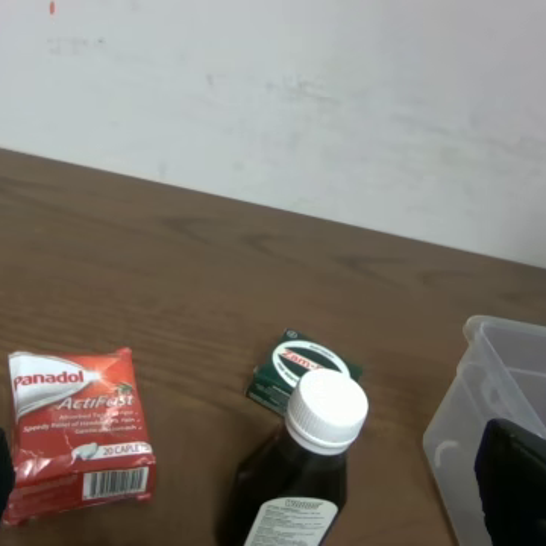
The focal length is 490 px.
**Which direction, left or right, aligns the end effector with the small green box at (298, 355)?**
right

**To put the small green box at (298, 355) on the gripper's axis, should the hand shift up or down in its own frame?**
down

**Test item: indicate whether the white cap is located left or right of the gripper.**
right

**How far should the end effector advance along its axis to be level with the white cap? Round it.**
about 8 cm

